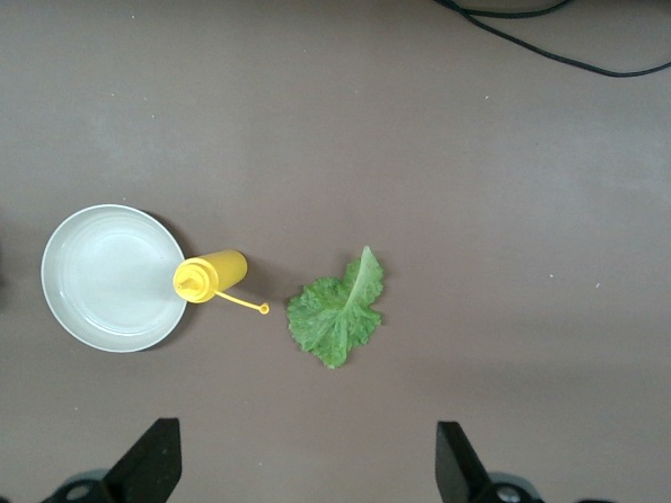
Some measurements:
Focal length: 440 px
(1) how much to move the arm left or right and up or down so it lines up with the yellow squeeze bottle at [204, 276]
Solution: left: 4.9 in, up: 0.9 in
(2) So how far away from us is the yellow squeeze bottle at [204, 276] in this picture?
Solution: 17.4 in
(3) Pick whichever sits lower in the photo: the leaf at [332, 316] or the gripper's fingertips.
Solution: the gripper's fingertips
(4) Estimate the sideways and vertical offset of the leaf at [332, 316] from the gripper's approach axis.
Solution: right: 0.1 in, down: 1.9 in
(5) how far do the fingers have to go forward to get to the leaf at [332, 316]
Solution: 16.4 in
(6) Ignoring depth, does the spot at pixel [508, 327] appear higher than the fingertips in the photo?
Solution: yes
